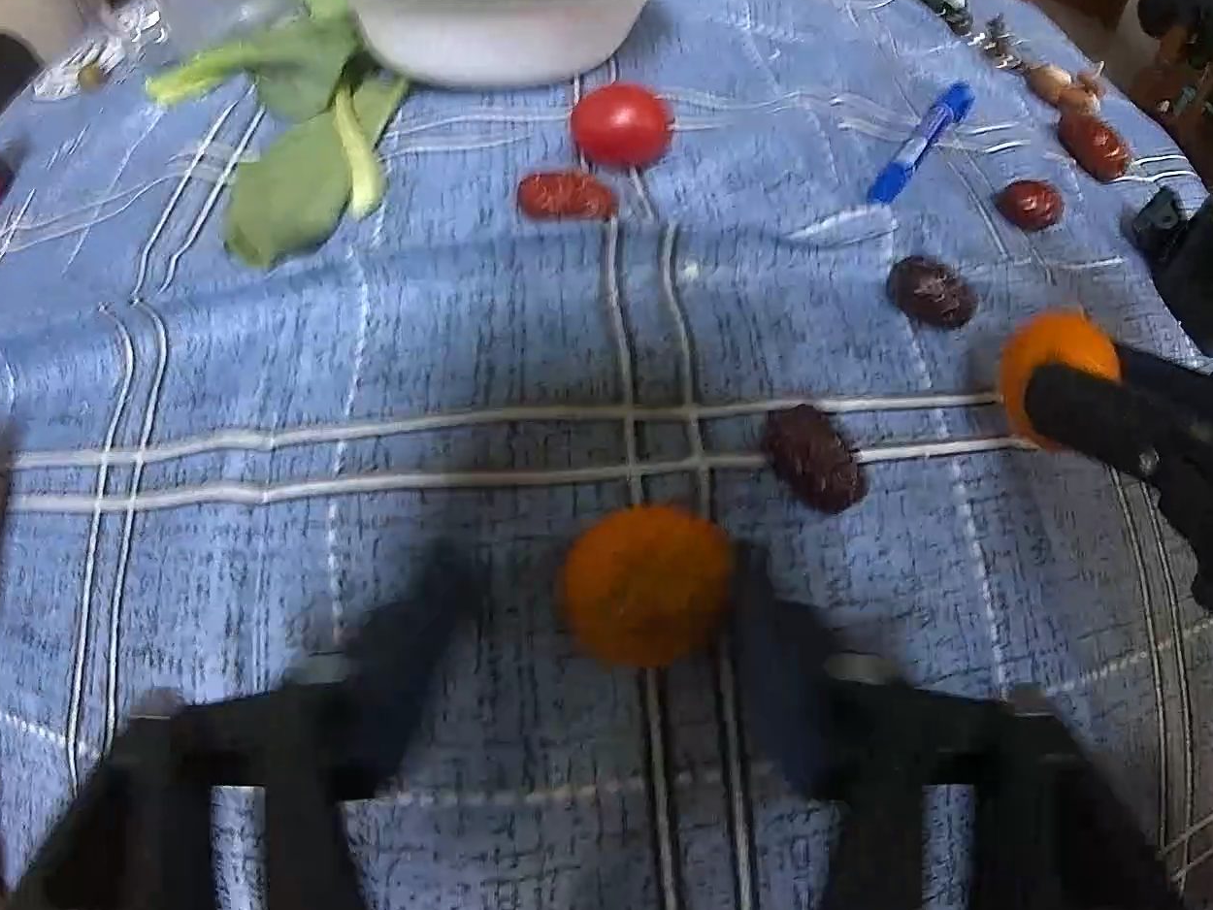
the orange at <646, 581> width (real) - 3.1 centimetres.
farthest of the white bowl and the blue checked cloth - The white bowl.
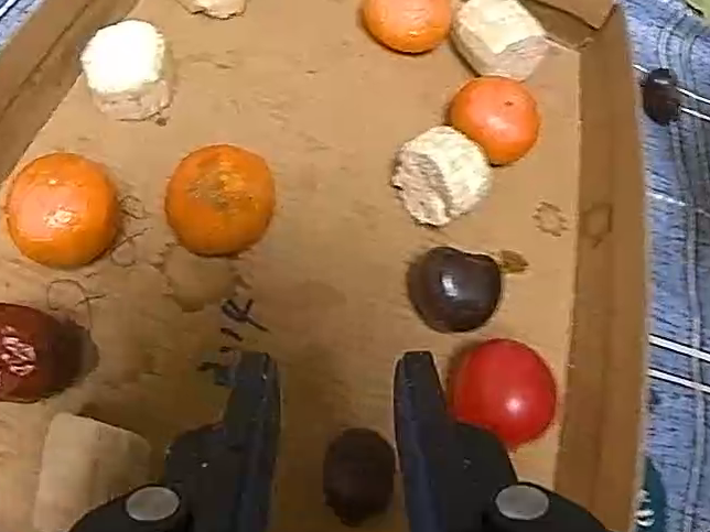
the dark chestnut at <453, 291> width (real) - 2.8 centimetres.
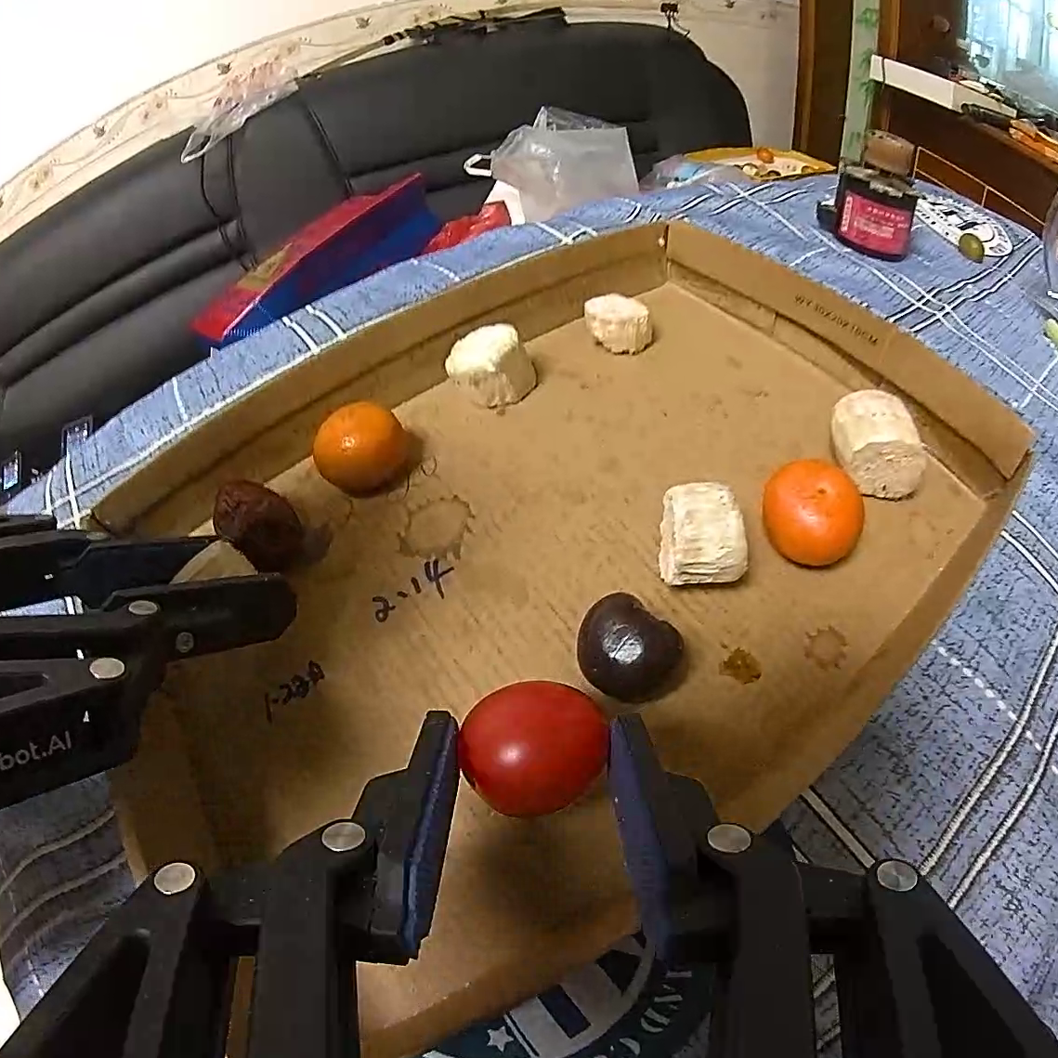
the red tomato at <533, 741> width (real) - 3.1 centimetres.
